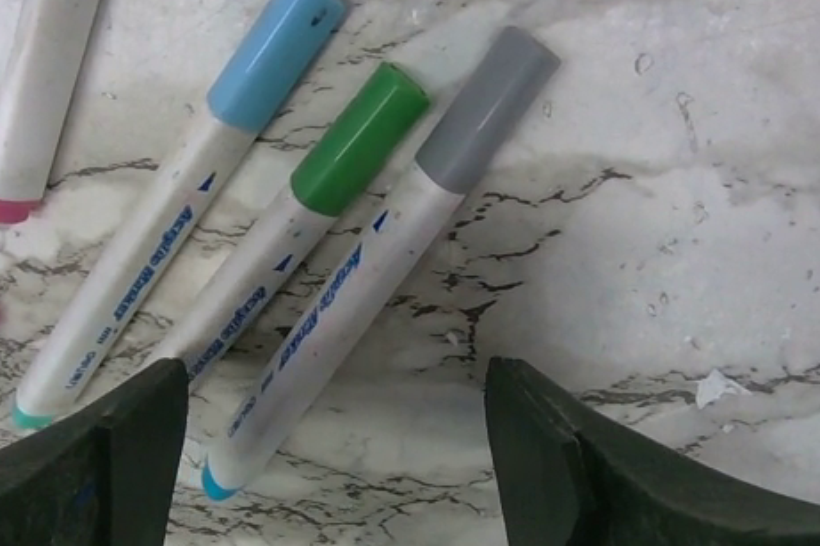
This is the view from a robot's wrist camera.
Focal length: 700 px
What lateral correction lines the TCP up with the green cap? right by 3 mm
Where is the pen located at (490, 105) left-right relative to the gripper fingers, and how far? right by 30 mm
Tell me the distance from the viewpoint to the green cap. 135 mm
